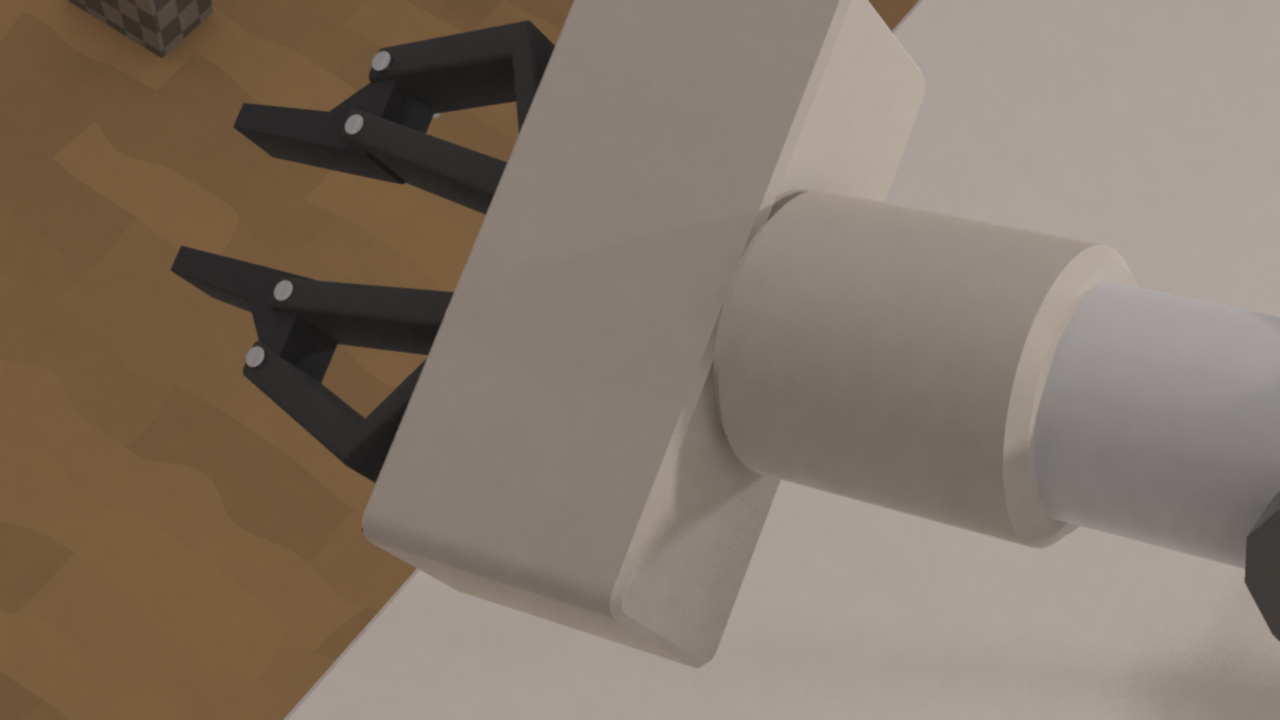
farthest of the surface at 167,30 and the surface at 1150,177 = surface at 167,30
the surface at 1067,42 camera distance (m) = 0.936
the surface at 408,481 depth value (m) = 0.460
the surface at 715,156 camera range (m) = 0.456
